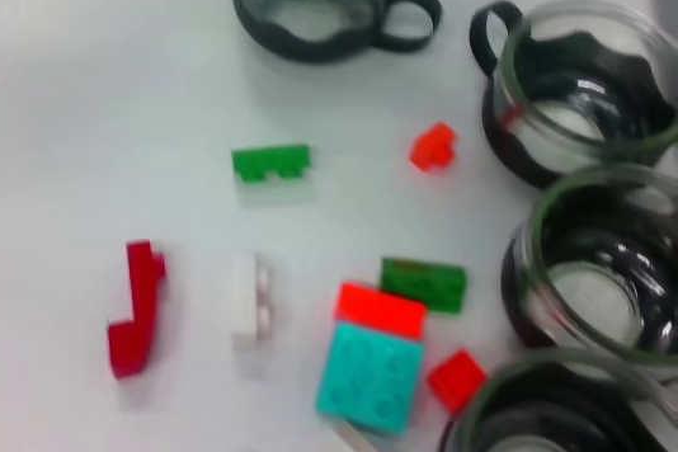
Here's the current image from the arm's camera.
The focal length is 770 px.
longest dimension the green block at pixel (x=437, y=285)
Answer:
Approx. 3cm
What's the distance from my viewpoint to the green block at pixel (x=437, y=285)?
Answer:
Approx. 28cm
